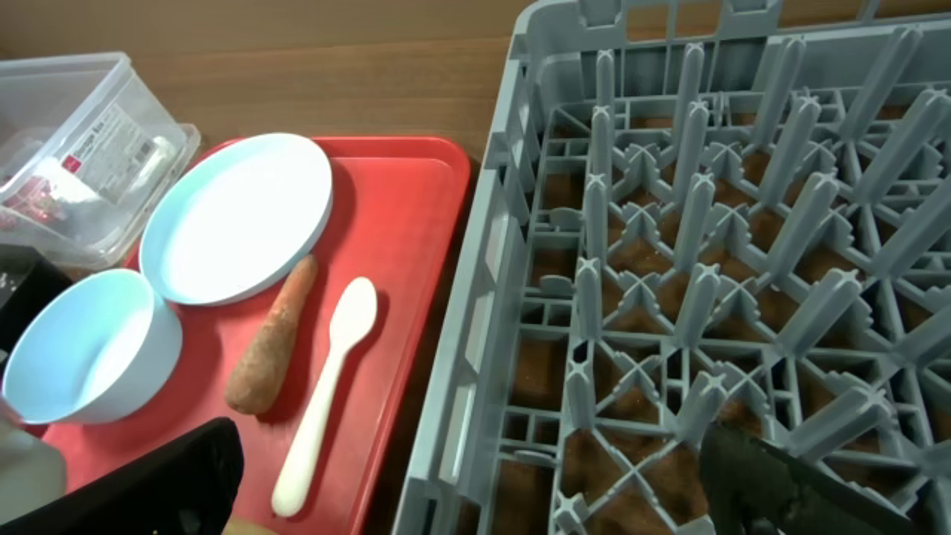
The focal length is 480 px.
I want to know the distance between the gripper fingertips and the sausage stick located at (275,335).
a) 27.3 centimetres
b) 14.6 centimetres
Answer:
a
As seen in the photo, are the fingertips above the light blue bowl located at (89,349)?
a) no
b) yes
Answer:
a
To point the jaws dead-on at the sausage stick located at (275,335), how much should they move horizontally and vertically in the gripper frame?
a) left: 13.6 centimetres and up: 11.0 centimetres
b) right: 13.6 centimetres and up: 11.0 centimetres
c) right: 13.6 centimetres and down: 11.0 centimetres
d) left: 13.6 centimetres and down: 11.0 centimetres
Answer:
d
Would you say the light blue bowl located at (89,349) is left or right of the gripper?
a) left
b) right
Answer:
a
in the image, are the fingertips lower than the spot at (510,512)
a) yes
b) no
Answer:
b
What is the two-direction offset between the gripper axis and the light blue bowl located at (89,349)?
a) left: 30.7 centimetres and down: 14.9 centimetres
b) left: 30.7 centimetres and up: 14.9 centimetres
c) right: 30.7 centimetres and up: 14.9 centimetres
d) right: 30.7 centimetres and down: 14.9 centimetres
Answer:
a
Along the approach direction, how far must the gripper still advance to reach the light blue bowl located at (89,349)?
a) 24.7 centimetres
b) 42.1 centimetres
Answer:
a
